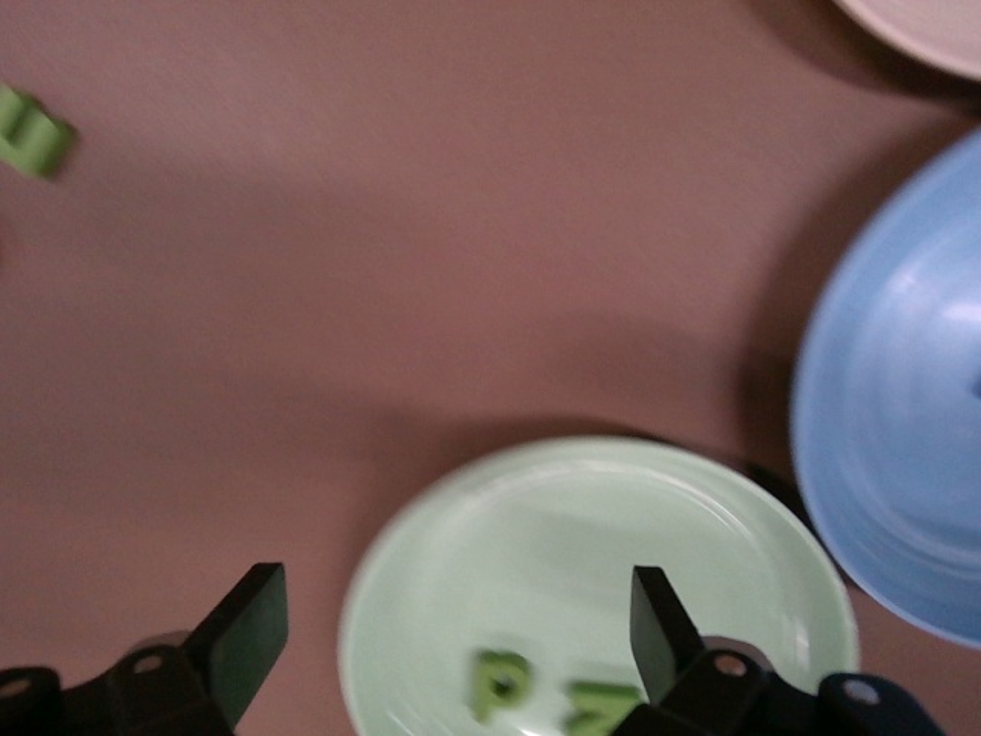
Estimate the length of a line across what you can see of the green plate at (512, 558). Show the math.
Actual size: about 17.9 cm
Opposite edges: (342, 624), (815, 542)
Apparent size = sqrt((815 - 342)^2 + (624 - 542)^2) = 480 px
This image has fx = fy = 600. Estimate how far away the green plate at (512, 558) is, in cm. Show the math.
Distance from the camera = focal length * actual size / apparent size = 600 * 17.9 / 480 = 22.4 cm
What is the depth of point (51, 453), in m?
0.251
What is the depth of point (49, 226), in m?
0.228
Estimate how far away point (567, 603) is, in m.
0.248
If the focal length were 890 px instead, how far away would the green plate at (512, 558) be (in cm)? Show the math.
Distance from the camera = focal length * actual size / apparent size = 890 * 17.9 / 480 = 33.2 cm
